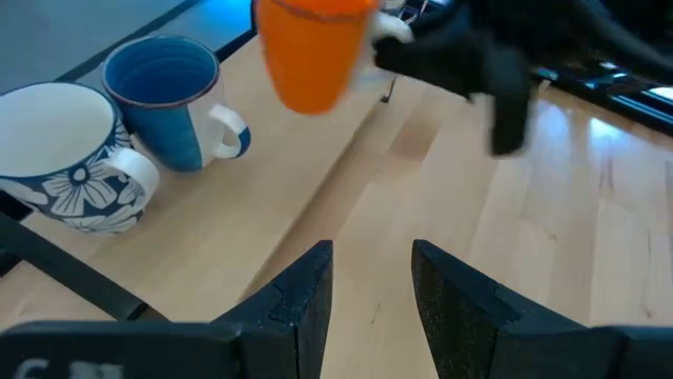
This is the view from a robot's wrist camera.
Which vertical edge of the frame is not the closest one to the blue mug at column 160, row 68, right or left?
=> right
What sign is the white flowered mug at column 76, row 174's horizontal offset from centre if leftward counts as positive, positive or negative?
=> positive
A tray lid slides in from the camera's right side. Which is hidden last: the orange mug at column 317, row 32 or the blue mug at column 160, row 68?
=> the blue mug
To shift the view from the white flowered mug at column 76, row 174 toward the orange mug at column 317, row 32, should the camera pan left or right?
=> right
